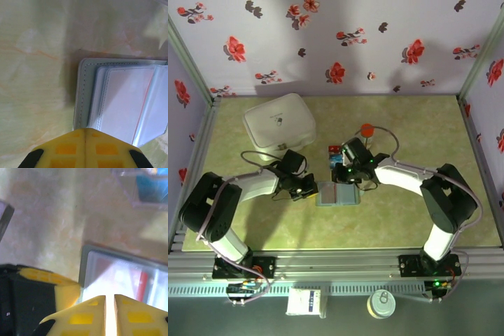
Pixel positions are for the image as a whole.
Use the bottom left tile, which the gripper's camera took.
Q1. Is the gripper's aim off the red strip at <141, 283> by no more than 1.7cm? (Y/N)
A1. N

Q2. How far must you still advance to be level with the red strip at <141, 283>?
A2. 3.8cm from the fingertips.

